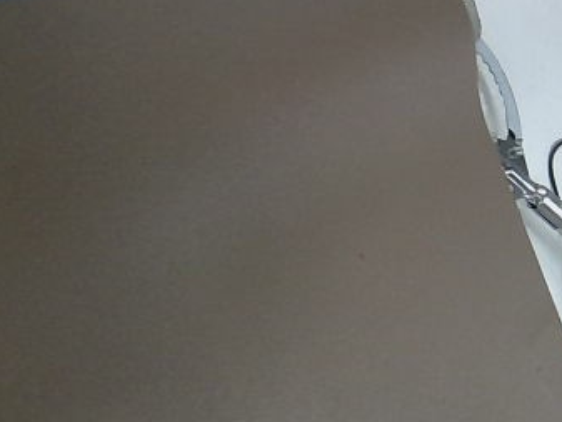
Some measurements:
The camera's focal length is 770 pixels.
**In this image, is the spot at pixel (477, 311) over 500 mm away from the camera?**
No

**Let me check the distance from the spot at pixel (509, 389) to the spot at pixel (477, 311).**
About 39 mm

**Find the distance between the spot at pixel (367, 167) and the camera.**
About 307 mm

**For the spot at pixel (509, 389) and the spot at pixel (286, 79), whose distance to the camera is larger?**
The spot at pixel (509, 389)

